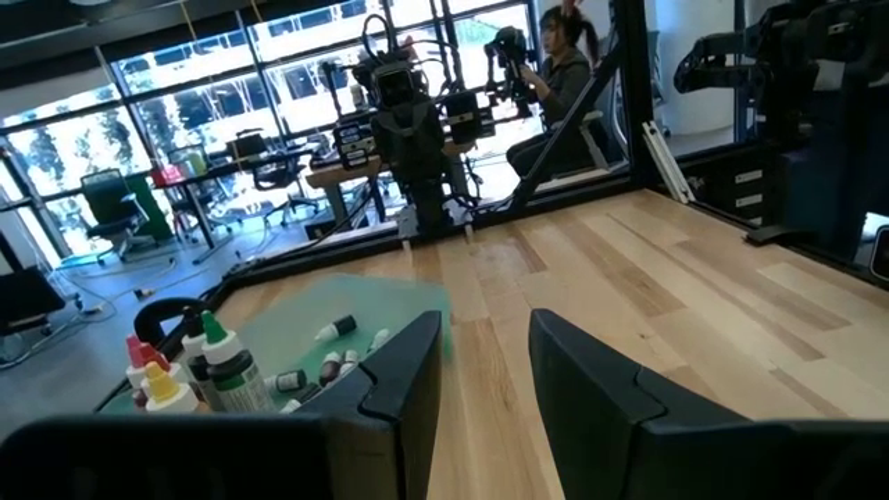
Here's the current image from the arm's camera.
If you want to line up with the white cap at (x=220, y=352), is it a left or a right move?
Should be left.
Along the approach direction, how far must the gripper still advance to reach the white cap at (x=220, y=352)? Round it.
I'd say 8 inches.
